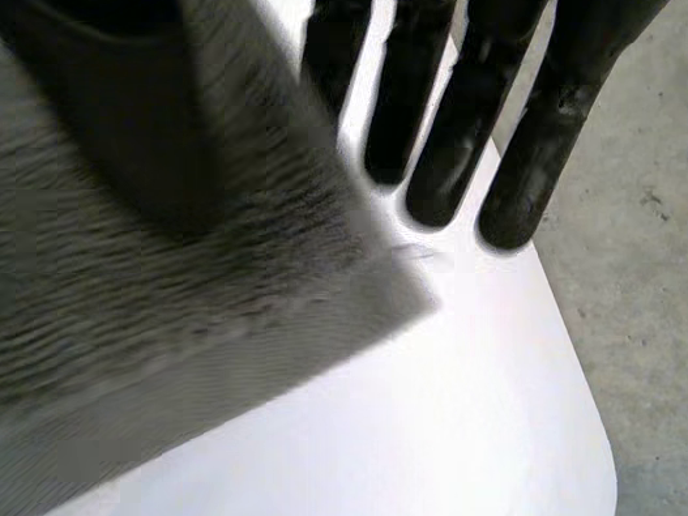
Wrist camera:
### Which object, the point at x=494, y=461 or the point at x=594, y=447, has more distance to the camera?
point at x=594, y=447

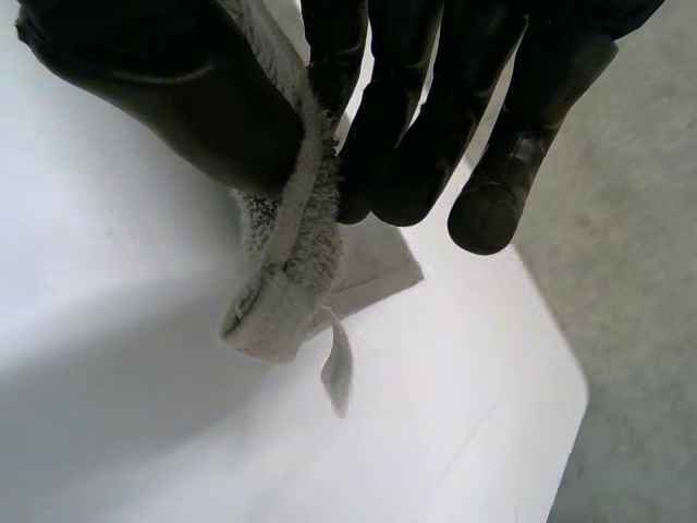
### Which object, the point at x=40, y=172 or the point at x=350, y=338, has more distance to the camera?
point at x=350, y=338

